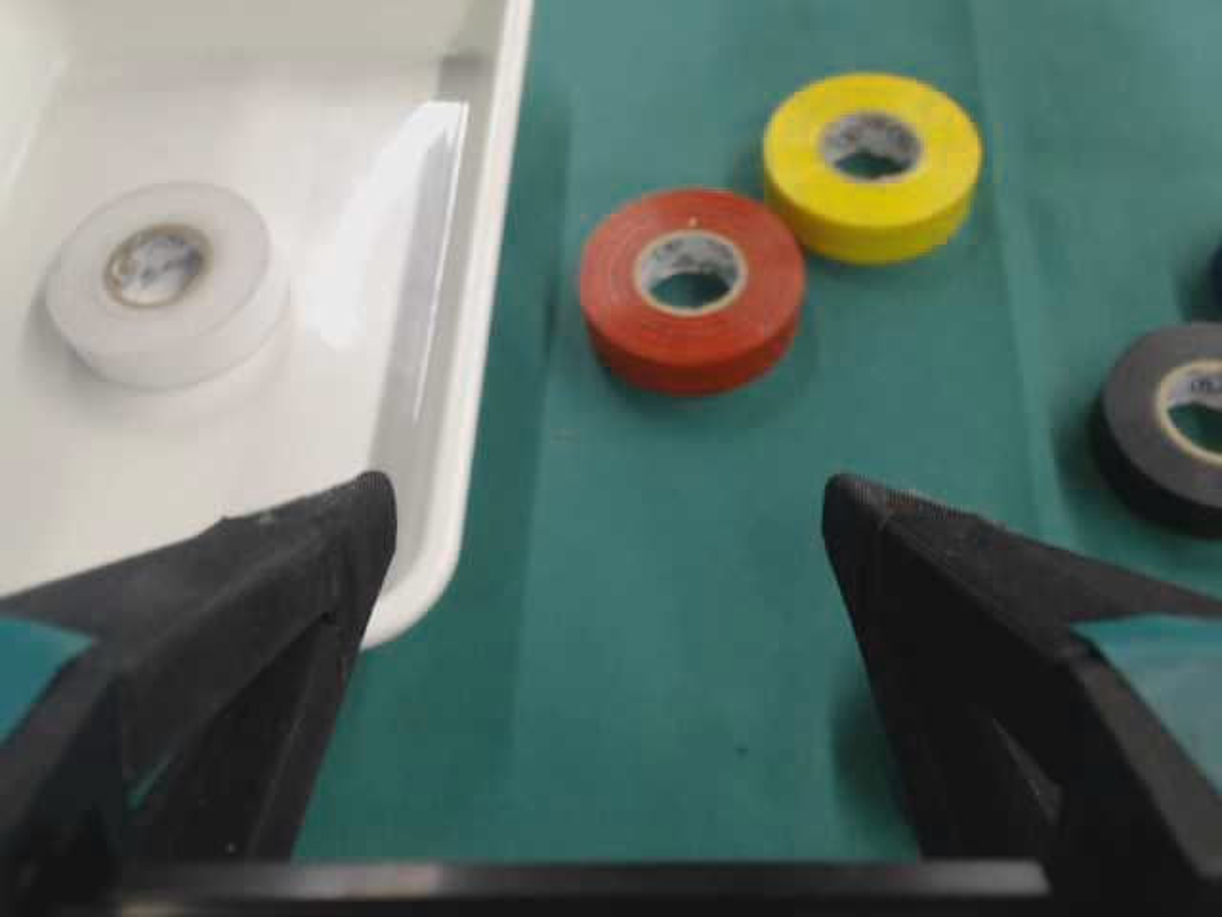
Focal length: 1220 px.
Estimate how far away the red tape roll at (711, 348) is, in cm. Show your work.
Actual size ~ 7.2 cm
Edge pixels: (581, 292), (804, 292)
Size in the image = 804 - 581 = 223 px
Depth = focal length * actual size / size in the image = 1220 * 7.2 / 223 = 39.4 cm
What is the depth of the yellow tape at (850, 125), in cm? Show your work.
Actual size ~ 7.2 cm
Edge pixels: (766, 168), (980, 168)
Size in the image = 980 - 766 = 214 px
Depth = focal length * actual size / size in the image = 1220 * 7.2 / 214 = 41.0 cm
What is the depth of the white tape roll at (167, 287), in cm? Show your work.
Actual size ~ 7.4 cm
Edge pixels: (66, 337), (269, 235)
Size in the image = sqrt((269 - 66)**2 + (337 - 235)**2) = 227 px
Depth = focal length * actual size / size in the image = 1220 * 7.4 / 227 = 39.8 cm
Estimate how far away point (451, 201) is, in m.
0.445
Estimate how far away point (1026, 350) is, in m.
0.397
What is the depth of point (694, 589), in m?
0.359
